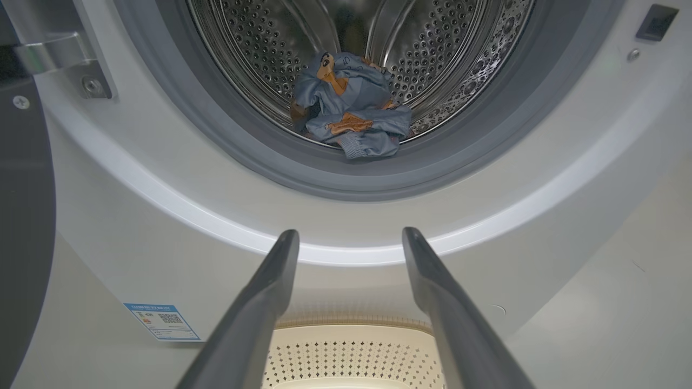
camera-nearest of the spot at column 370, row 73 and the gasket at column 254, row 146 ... the gasket at column 254, row 146
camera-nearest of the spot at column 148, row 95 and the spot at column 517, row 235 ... the spot at column 148, row 95
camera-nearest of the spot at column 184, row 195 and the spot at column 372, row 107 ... the spot at column 184, row 195
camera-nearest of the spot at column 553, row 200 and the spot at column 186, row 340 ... the spot at column 553, row 200
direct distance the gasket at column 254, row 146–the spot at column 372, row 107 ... 15.8 cm
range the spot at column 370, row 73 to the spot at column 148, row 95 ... 22.6 cm
